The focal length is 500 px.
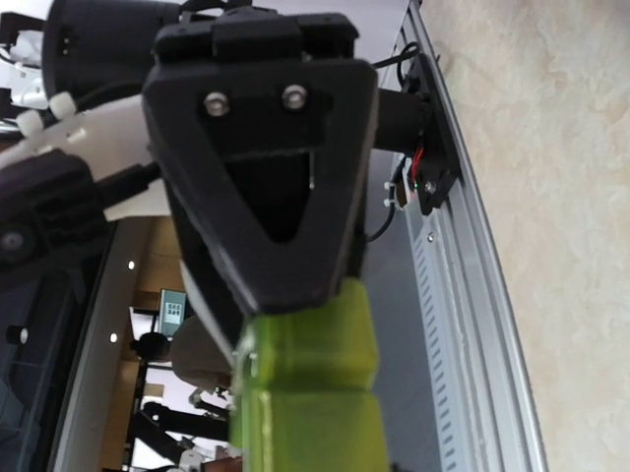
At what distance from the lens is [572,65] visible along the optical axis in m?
0.278

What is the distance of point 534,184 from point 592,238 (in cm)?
7.2

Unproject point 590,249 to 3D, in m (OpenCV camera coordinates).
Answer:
(0.151, 0.007, 0.250)

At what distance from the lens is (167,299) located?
3.759m

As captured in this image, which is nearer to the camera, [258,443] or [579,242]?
[258,443]

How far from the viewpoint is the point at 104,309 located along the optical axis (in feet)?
15.470

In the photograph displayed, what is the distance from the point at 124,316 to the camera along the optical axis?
4828mm

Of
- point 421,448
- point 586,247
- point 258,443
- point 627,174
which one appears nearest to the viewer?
point 258,443

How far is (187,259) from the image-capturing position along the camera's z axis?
0.562 ft

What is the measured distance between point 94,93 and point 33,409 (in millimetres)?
4721

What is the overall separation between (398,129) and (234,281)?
41.7 centimetres

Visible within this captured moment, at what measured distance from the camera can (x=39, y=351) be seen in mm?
4247

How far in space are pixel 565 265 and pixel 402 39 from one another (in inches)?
18.48

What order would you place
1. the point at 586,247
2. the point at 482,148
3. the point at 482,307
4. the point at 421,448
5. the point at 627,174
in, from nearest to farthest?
the point at 627,174, the point at 586,247, the point at 482,307, the point at 482,148, the point at 421,448

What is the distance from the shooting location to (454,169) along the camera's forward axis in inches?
16.82

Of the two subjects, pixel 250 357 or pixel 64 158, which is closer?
pixel 250 357

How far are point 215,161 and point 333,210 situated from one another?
3.1cm

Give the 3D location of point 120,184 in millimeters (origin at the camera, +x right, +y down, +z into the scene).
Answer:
(-65, -18, 166)

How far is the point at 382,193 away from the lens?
65.2 centimetres

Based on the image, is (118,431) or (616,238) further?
(118,431)

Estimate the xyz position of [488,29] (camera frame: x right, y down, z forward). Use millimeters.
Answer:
(151, -176, 393)

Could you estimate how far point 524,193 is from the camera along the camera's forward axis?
32.3cm

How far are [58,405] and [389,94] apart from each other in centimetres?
462.5
